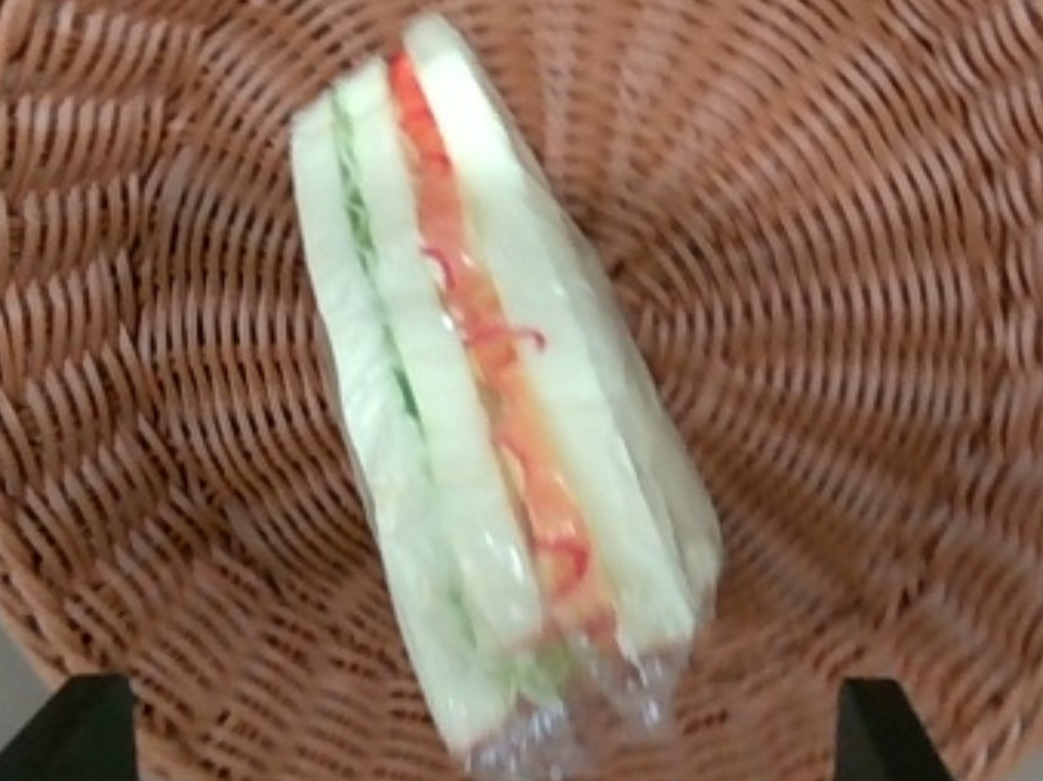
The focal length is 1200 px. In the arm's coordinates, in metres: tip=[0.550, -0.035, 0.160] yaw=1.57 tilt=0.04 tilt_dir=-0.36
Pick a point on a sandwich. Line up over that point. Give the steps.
Sandwich: pixel (499, 395)
Going straight down, the gripper lands at: (512, 583)
Gap right in the picture ≈ -0.004 m
Gap up in the picture ≈ 0.025 m
Picture right, in the arm's axes = (cos(yaw), sin(yaw)) = (cos(1.57), sin(1.57)) = (0.001, 1.000)
Picture up, in the arm's axes = (-sin(yaw), cos(yaw)) = (-1.000, 0.001)
Move = gap right × picture right + gap up × picture up = -0.004 × (0.001, 1.000) + 0.025 × (-1.000, 0.001) = (-0.025, -0.004) m
Goal = tip + move = (0.550, -0.035) + (-0.025, -0.004) = (0.525, -0.039) m
Length of the move = √((-0.025)² + (-0.004)²) = 0.025 m
Lined up before the move (within 0.02 m)? 0.025 ≥ 0.02, so no
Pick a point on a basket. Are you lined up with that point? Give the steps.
Basket: pixel (946, 149)
Going straight down, the gripper lands at: (512, 583)
Gap right in the picture ≈ 0.099 m
Gap up in the picture ≈ 0.063 m
Picture right, in the arm's axes = (cos(yaw), sin(yaw)) = (cos(1.57), sin(1.57)) = (0.001, 1.000)
Picture up, in the arm's axes = (-sin(yaw), cos(yaw)) = (-1.000, 0.001)
Move = gap right × picture right + gap up × picture up = 0.099 × (0.001, 1.000) + 0.063 × (-1.000, 0.001) = (-0.063, 0.099) m
Goal = tip + move = (0.550, -0.035) + (-0.063, 0.099) = (0.487, 0.064) m
Length of the move = √((-0.063)² + 0.099²) = 0.117 m
Lined up (within 0.02 m)? 0.117 ≥ 0.02, so no
